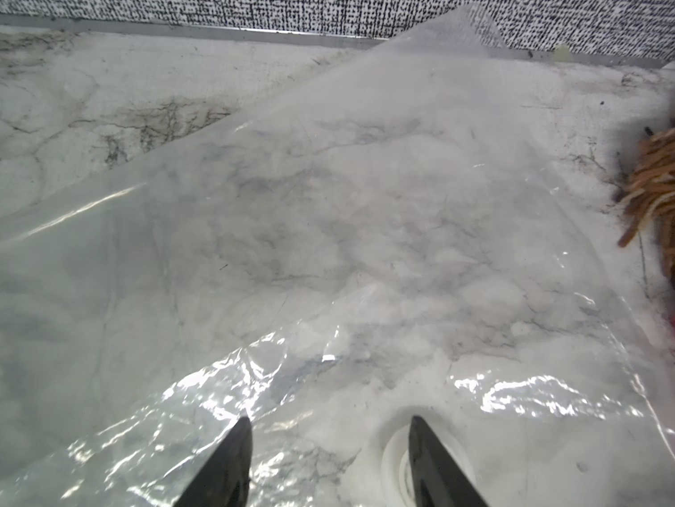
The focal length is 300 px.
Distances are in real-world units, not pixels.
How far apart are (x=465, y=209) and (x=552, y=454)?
15.0cm

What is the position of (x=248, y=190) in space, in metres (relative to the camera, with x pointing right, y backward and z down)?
(-0.061, -0.198, -0.039)

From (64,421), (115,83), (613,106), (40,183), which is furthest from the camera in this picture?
(613,106)

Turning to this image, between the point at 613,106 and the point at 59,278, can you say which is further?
the point at 613,106

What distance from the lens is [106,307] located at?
0.173 m

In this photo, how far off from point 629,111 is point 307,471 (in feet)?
1.166

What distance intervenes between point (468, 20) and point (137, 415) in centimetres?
35.5

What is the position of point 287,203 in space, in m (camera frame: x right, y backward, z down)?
(-0.035, -0.201, -0.031)

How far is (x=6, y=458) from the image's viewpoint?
6.01 inches

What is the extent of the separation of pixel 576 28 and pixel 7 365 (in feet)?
1.516

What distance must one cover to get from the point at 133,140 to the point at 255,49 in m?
0.114

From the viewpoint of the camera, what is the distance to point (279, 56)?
0.235 m

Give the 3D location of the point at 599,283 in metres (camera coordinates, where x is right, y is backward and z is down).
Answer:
(0.178, -0.216, 0.019)

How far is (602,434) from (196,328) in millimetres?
255

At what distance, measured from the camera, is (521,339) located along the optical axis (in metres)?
0.200

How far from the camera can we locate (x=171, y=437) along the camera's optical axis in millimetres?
164

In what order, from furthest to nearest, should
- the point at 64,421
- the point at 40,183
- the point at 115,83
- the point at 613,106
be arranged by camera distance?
the point at 613,106 → the point at 115,83 → the point at 40,183 → the point at 64,421

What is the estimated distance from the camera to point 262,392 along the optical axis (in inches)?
6.84

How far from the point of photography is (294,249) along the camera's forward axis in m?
0.194

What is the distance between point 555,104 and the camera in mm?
256

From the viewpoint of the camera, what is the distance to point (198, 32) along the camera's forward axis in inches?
9.23

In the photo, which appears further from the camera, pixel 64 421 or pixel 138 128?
pixel 138 128
